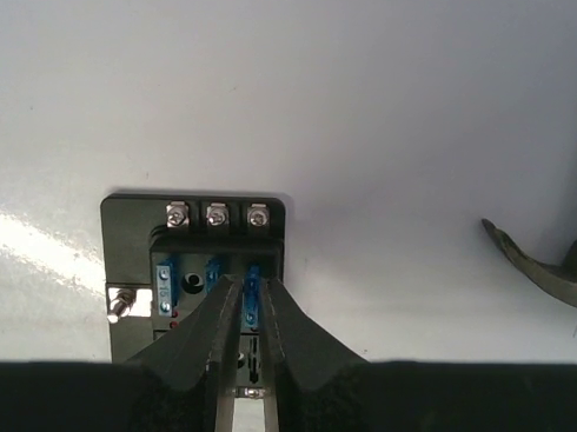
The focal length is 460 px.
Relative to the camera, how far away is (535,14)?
16.2 centimetres

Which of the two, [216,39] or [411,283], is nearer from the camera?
[216,39]

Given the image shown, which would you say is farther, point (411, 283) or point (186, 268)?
point (411, 283)

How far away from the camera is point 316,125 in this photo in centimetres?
16.9

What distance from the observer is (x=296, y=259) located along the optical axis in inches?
7.14

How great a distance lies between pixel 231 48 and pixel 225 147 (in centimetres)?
3.4

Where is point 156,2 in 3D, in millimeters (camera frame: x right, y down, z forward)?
(-46, -74, 158)

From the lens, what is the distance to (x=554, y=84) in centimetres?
16.7

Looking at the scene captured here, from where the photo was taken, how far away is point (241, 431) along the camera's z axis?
20.0 cm

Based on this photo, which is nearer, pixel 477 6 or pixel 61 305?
pixel 477 6

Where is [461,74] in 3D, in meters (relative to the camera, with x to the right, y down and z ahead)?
(0.060, -0.049, 0.166)

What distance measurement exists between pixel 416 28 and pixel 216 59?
7.0cm

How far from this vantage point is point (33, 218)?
17.5 cm

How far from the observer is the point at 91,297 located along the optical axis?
18.4cm

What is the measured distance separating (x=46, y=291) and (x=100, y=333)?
0.028 m

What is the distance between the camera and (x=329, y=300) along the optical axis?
186 millimetres

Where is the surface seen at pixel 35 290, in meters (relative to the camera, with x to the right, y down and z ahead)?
(-0.104, 0.031, 0.183)

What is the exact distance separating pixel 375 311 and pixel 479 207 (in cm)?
5.6

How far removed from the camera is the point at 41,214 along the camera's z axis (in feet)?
0.575

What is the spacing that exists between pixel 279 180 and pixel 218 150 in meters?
0.025
